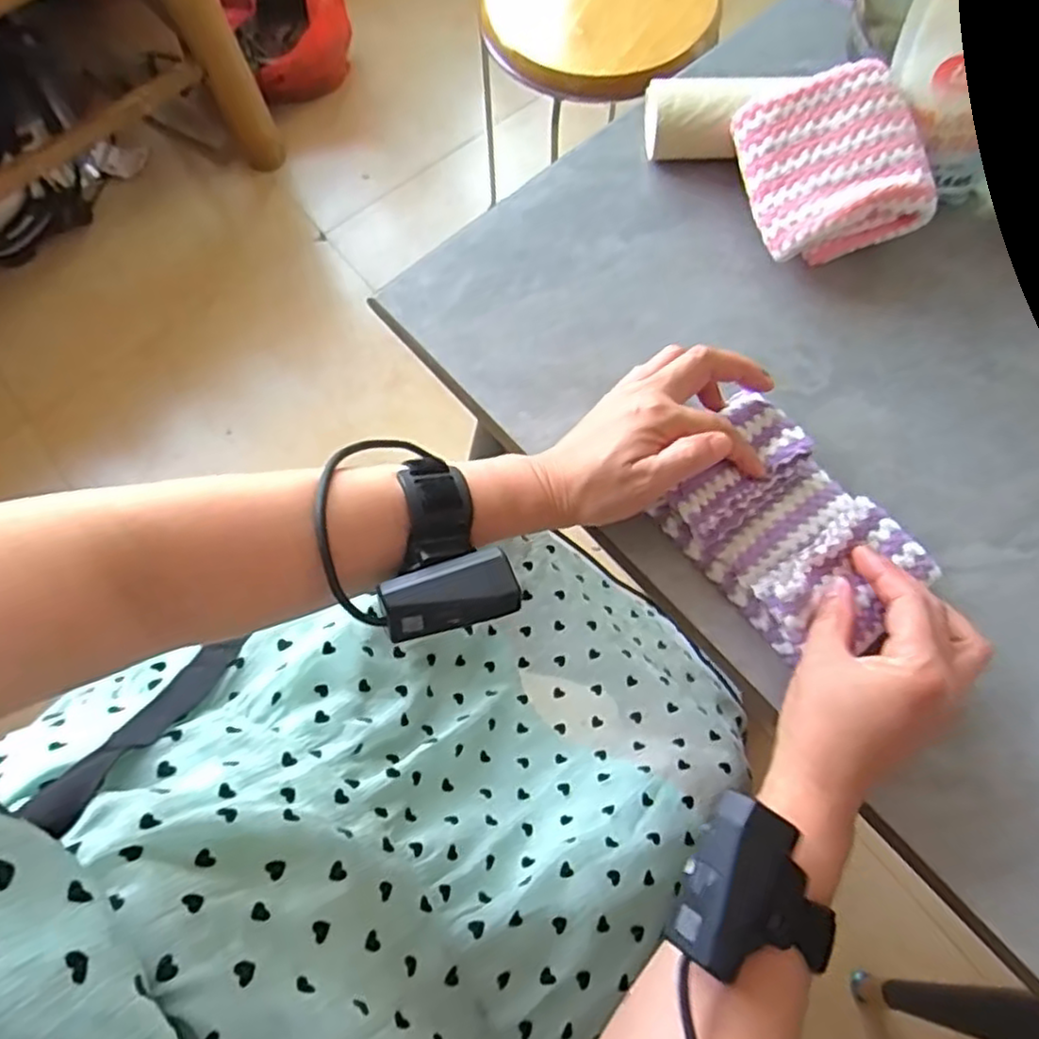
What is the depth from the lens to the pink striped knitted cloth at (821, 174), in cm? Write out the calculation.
Edge pixels: (747, 199), (920, 137)
Physical size parallel to the image plane ≈ 12.3 cm
Size in the image = √((920 − 747)² + (199 − 137)²) = 184 px
Focal length ≈ 700 px
Distance from the camera = focal length × physical size ÷ size in the image = 700 × 12.3 ÷ 184 = 46.8 cm
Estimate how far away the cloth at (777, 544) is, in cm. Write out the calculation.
Edge pixels: (736, 389), (934, 582)
Physical size parallel to the image plane ≈ 16.3 cm
Size in the image = √((934 − 736)² + (582 − 389)²) = 277 px
Distance from the camera = focal length × physical size ÷ size in the image = 700 × 16.3 ÷ 277 = 41.2 cm
